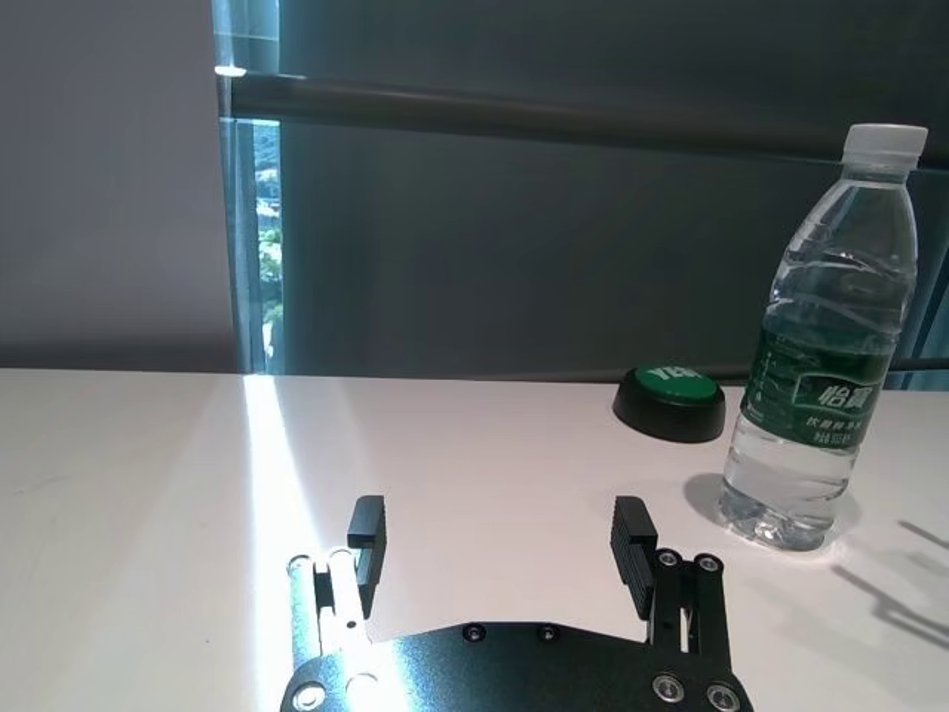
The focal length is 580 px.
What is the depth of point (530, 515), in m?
0.344
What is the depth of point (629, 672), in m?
0.099
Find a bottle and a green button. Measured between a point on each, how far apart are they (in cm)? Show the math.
Bottle: at (845, 281), depth ~ 27.4 cm
Green button: at (679, 384), depth ~ 45.2 cm
Difference in the image plane ~ 6.0 cm
Depth difference = 45.2 - 27.4 = 17.8 cm
Total distance = sqrt(difference in the image plane**2 + depth difference**2) = sqrt(6.0**2 + 17.8**2) = 18.8 cm
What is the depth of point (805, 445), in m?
0.299
